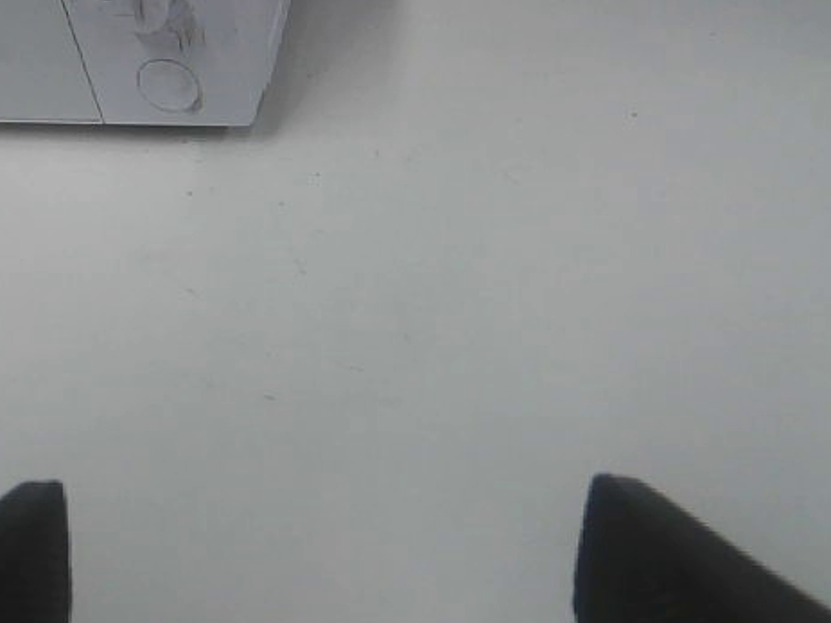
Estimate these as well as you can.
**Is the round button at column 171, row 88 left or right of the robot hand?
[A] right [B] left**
[B]

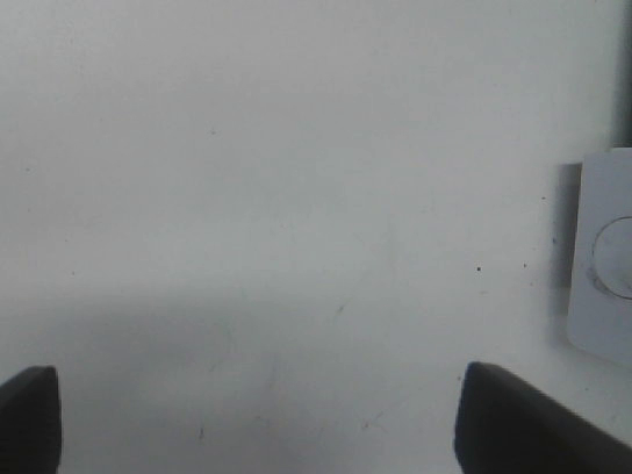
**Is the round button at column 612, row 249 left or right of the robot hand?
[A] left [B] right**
[B]

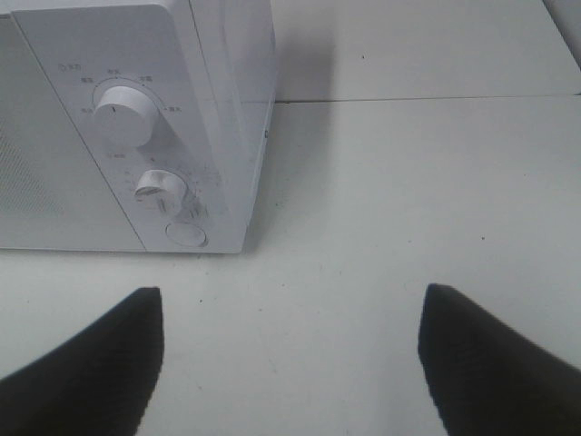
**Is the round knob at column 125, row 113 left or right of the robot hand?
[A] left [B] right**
[A]

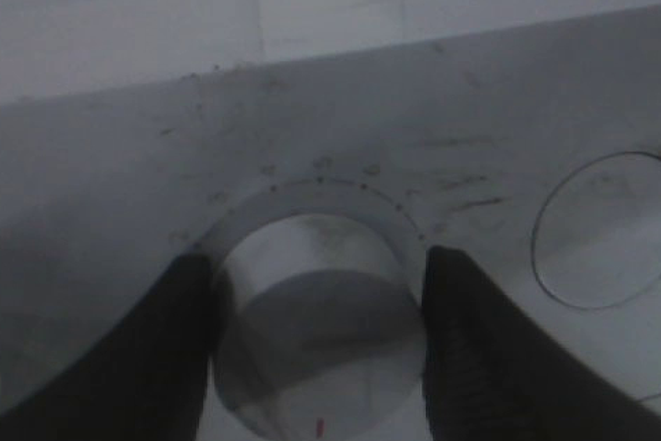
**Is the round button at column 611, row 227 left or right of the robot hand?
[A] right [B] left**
[A]

